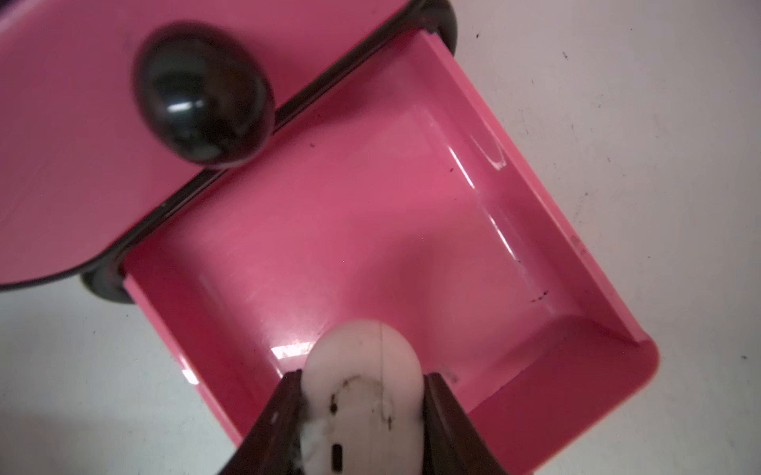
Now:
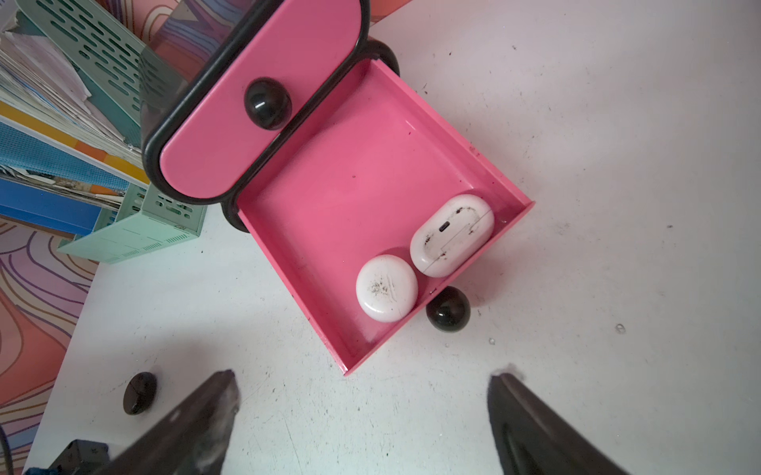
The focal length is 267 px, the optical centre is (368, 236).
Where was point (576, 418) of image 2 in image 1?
out of view
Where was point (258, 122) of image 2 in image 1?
[175, 148]
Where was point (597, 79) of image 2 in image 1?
[665, 135]
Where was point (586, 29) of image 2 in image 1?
[653, 61]
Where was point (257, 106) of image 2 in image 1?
[176, 106]
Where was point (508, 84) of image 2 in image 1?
[555, 108]
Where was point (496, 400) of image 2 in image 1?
on the gripper
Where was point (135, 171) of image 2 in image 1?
out of view
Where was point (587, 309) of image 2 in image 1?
[644, 452]
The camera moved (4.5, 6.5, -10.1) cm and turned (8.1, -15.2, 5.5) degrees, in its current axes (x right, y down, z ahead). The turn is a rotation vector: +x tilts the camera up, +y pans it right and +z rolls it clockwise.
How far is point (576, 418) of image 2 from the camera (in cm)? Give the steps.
Same point in image 1: out of view, so can't triangulate
Estimated depth ≈ 17.1 cm
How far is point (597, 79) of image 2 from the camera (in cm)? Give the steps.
Same point in image 1: (665, 135)
Lens distortion: small, but non-square pixels can throw off triangulation
Estimated depth ≈ 23.9 cm
